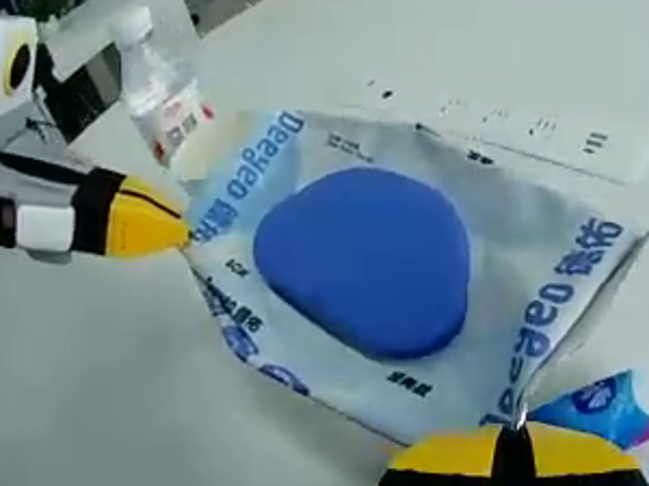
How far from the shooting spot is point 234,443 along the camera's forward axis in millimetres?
249

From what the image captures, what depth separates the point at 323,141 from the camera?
253mm

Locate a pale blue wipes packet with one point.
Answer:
(401, 277)

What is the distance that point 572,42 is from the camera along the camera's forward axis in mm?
395

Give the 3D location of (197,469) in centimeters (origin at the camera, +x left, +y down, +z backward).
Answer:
(8.7, 13.1, -24.6)

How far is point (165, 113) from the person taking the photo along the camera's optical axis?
30.7 centimetres

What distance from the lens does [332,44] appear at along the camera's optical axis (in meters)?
0.55

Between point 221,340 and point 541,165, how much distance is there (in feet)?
0.84

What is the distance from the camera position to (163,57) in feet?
0.98

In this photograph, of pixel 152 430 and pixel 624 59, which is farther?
pixel 624 59

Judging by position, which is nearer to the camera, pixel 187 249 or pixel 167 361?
pixel 187 249

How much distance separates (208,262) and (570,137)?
271 millimetres

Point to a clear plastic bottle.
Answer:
[163, 109]

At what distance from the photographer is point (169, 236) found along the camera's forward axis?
9.42 inches

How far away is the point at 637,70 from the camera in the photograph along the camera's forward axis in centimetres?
33.5

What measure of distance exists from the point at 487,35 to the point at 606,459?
48.2 centimetres

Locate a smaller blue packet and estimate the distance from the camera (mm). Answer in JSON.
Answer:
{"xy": [624, 420], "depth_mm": 151}

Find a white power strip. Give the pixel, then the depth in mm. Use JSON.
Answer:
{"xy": [522, 139], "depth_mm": 320}

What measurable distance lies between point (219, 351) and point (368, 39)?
404mm

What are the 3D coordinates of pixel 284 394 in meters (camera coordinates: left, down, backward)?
(0.028, 0.086, -0.257)

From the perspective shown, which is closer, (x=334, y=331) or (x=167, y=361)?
(x=334, y=331)
